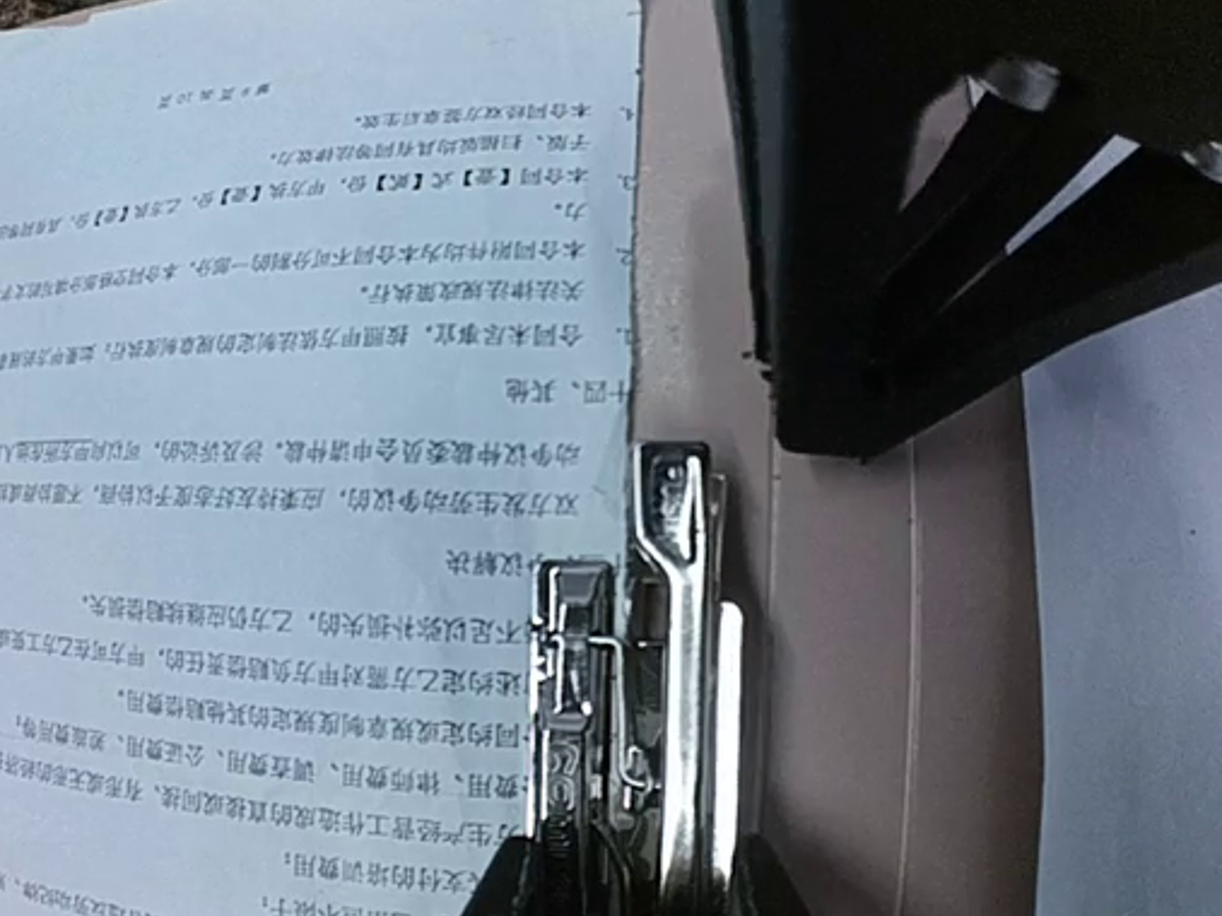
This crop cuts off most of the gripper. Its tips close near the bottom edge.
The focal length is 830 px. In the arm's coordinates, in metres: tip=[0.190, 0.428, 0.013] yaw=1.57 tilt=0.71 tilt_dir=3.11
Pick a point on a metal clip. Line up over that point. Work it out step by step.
Metal clip: pixel (637, 671)
Spot straight below the gripper: (636, 870)
Offset right in the image ≈ 0.000 m
Offset up in the image ≈ 0.026 m
Image right, in the arm's axes = (cos(yaw), sin(yaw)) = (cos(1.57), sin(1.57)) = (0.001, 1.000)
Image up, in the arm's axes = (-sin(yaw), cos(yaw)) = (-1.000, 0.001)
Move = offset right × image right + offset up × image up = 0.000 × (0.001, 1.000) + 0.026 × (-1.000, 0.001) = (-0.026, 0.000) m
Target = tip + move = (0.190, 0.428) + (-0.026, 0.000) = (0.164, 0.428) m
Length of the move = √((-0.026)² + 0.000²) = 0.026 m
Lined up already (within 0.02 m)? 0.026 ≥ 0.02, so no
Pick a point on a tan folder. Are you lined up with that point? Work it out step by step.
Tan folder: pixel (837, 647)
Spot straight below the gripper: (636, 870)
Offset right in the image ≈ 0.028 m
Offset up in the image ≈ 0.029 m
Image right, in the arm's axes = (cos(yaw), sin(yaw)) = (cos(1.57), sin(1.57)) = (0.001, 1.000)
Image up, in the arm's axes = (-sin(yaw), cos(yaw)) = (-1.000, 0.001)
Move = offset right × image right + offset up × image up = 0.028 × (0.001, 1.000) + 0.029 × (-1.000, 0.001) = (-0.029, 0.028) m
Target = tip + move = (0.190, 0.428) + (-0.029, 0.028) = (0.161, 0.456) m
Length of the move = √((-0.029)² + 0.028²) = 0.040 m
Lined up (within 0.02 m)? 0.040 ≥ 0.02, so no
